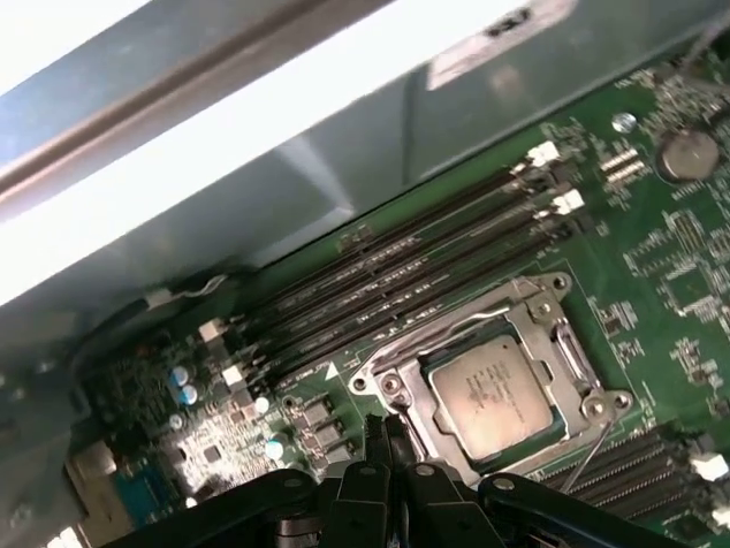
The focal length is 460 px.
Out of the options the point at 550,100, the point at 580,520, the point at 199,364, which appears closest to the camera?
the point at 580,520

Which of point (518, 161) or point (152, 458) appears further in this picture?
point (152, 458)

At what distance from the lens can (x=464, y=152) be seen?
0.188 meters

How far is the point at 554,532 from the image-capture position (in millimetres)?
96

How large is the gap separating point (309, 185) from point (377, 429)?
0.260 feet

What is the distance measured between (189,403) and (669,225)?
218 millimetres

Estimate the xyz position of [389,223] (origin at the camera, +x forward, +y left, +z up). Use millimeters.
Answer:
(198, -11, 22)

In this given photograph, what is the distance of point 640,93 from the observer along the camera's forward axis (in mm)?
188

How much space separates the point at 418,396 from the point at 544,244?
82 millimetres

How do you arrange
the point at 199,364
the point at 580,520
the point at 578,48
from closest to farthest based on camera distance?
the point at 580,520
the point at 578,48
the point at 199,364

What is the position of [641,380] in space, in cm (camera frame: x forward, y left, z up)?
(19.1, -11.7, -4.5)

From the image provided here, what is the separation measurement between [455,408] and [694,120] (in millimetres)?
154

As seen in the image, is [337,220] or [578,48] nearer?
[578,48]

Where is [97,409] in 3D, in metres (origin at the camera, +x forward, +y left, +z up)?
(0.206, 0.123, -0.062)

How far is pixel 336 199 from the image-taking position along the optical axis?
163 millimetres

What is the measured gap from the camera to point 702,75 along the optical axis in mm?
186

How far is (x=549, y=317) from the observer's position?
0.187m

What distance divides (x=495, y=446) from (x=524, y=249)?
0.083 m

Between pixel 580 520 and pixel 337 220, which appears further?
pixel 337 220

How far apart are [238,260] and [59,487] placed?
10.9cm

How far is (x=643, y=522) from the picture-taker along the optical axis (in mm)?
187

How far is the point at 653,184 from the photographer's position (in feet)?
0.619

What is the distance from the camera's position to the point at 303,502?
10.5 cm
